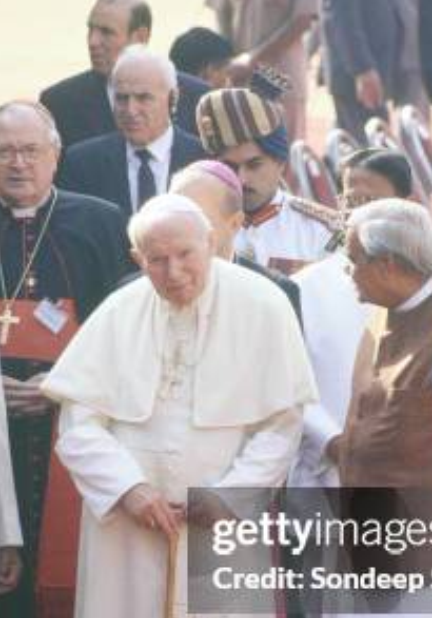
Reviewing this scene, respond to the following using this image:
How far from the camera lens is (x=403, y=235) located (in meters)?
14.9

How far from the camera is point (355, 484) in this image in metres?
15.3

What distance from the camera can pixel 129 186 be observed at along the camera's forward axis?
63.5 feet

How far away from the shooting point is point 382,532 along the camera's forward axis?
1524 cm

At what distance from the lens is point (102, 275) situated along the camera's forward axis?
57.6ft

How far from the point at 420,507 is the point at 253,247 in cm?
322

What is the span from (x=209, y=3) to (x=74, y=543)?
1591 centimetres

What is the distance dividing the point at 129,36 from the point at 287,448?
5696 mm

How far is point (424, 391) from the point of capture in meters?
14.9

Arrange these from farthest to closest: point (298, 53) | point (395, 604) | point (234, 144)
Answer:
1. point (298, 53)
2. point (234, 144)
3. point (395, 604)

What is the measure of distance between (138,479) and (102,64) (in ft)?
19.7

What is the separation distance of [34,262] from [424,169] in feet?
34.7

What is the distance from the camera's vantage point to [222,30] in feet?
107

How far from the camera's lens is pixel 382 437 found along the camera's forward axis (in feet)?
49.4

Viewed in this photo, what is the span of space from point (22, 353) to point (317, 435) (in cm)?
103

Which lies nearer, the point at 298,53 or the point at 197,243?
the point at 197,243

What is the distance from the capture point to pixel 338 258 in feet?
56.4

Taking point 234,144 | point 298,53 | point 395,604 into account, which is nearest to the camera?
point 395,604

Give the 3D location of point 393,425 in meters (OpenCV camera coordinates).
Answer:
(0.44, 0.29, 14.99)

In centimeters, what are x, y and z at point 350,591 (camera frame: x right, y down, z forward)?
(35, 72, 1554)

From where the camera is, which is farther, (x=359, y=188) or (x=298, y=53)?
(x=298, y=53)

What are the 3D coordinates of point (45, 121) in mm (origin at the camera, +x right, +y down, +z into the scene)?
(-482, -529, 17116)
